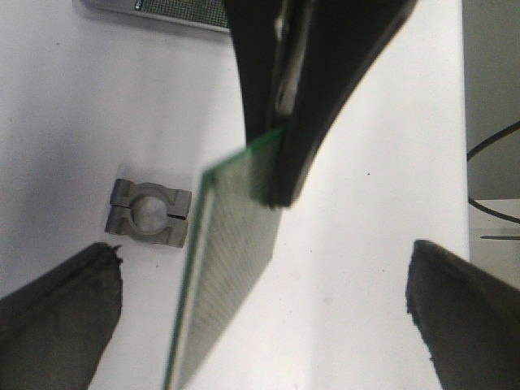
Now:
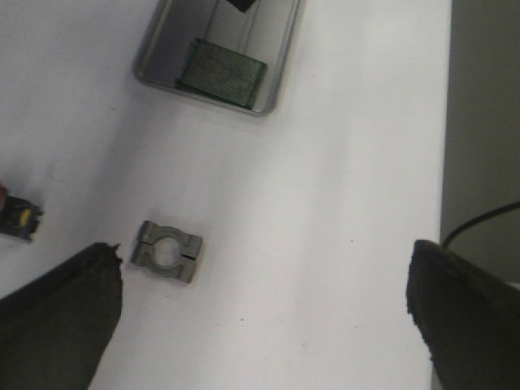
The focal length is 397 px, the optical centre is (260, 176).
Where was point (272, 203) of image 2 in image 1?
hidden
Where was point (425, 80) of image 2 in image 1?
out of view
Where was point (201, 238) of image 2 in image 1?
[189, 192]
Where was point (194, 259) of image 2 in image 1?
[184, 218]
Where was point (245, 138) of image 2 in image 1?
[227, 65]
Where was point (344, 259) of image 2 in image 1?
[362, 197]
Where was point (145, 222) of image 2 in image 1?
[118, 180]
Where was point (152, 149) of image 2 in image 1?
[112, 91]
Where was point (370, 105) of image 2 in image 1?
hidden
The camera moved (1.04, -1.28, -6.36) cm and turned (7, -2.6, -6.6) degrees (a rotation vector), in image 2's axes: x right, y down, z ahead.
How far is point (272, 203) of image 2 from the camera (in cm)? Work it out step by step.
Same point in image 1: hidden, so can't triangulate
Estimated depth: about 36.7 cm
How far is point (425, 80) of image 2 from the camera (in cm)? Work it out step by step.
Same point in image 1: out of view, so can't triangulate
Estimated depth: about 43.6 cm
